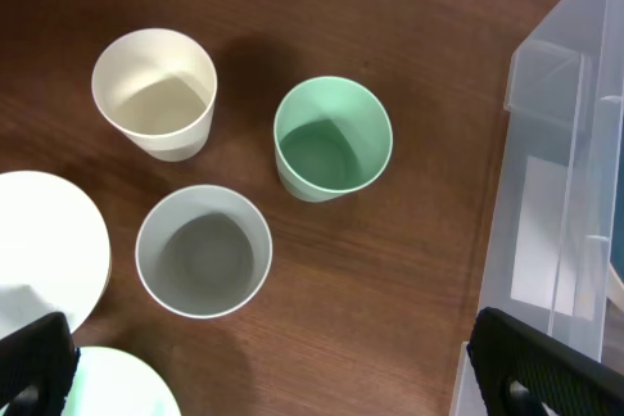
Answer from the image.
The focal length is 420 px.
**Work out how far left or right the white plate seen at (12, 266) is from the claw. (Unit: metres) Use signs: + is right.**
-0.20

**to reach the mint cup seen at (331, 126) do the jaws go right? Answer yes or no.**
yes

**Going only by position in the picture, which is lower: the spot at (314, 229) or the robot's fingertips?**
the robot's fingertips

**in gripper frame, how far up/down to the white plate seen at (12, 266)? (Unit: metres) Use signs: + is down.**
0.12

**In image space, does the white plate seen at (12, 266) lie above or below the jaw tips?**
above

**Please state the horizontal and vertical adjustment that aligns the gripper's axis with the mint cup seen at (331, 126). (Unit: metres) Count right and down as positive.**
[0.04, 0.03]

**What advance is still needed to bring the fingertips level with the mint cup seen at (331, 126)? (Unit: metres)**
0.25

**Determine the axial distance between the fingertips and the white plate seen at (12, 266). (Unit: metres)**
0.18

